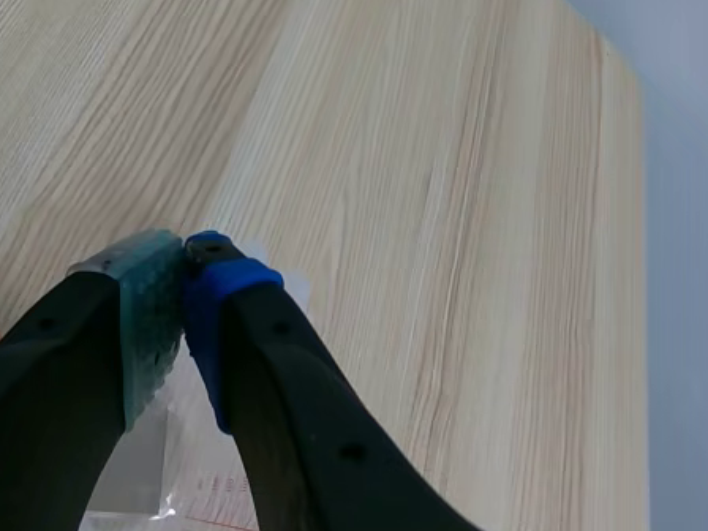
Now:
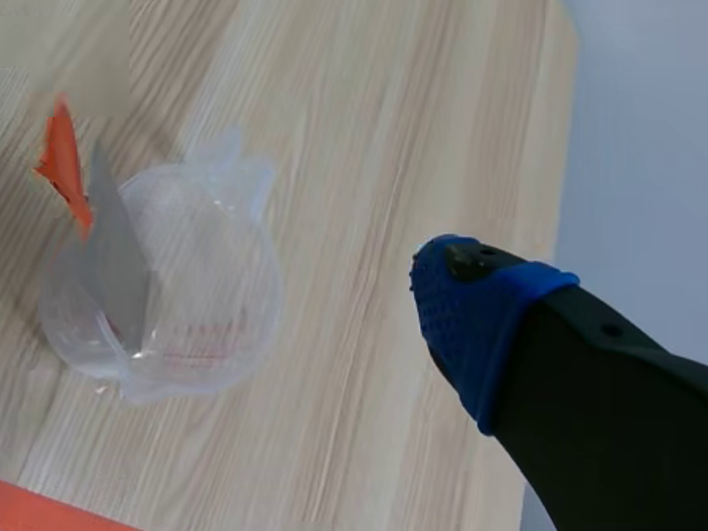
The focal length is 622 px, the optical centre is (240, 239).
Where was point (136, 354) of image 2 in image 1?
[154, 517]
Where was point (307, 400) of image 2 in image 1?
out of view
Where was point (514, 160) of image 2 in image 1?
[586, 230]
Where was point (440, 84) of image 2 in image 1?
[492, 154]
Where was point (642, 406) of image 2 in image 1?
on the gripper
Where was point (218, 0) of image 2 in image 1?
[236, 87]
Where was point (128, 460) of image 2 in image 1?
out of view
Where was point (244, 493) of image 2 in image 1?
out of view
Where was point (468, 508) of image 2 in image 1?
out of view
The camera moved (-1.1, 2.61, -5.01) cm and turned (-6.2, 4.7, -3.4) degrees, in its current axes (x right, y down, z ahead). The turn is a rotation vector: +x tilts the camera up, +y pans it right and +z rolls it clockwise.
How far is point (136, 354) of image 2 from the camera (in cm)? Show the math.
In image 1: (154, 517)
Lens distortion: small
With the camera's turn undone = (154, 517) rotated by (6.2, -4.7, 3.4) degrees = (92, 436)
Disparity in y = 436 - 354 = 82 px
Pixels from centre = 436 - 239 = 197 px
Depth = (focal length * move down - pixels from centre * move ahead) / disparity = (622 * 2.61 - 197 * (-5.01)) / 82 = (1623.42 - (-986.97)) / 82 = 2610.39 / 82 = 31.8 cm
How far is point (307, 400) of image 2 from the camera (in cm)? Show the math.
In image 1: out of view, so can't triangulate
Depth ~ 38.3 cm
